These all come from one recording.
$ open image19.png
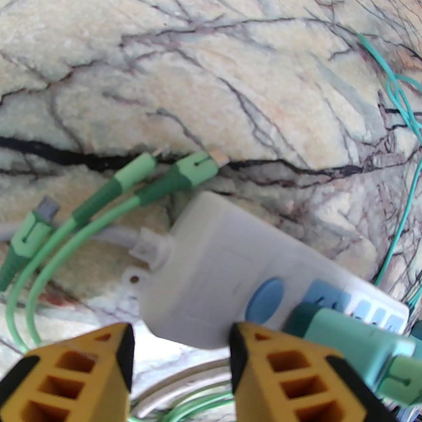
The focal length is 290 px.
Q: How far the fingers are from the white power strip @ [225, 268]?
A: Close to 2.9 cm.
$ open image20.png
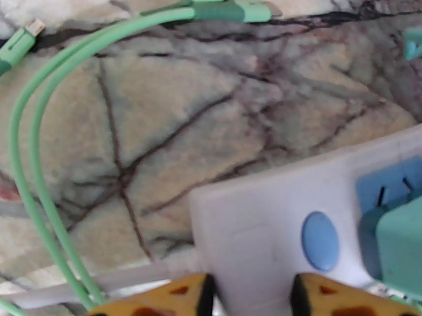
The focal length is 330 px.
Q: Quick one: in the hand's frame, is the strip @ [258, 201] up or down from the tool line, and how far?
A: Jog 1.9 cm up.
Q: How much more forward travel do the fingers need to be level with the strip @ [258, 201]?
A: 1.3 cm ahead.
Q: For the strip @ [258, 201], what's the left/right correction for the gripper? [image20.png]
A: Around 0.7 cm to the right.
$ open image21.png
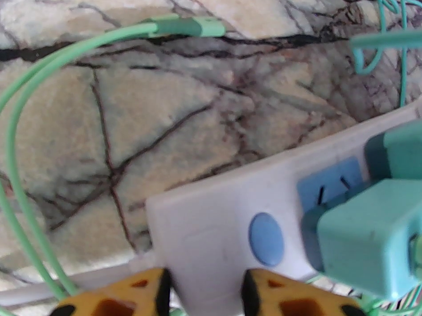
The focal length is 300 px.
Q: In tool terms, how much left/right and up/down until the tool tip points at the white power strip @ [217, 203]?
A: Shift it 0.8 cm to the right and 1.9 cm up.
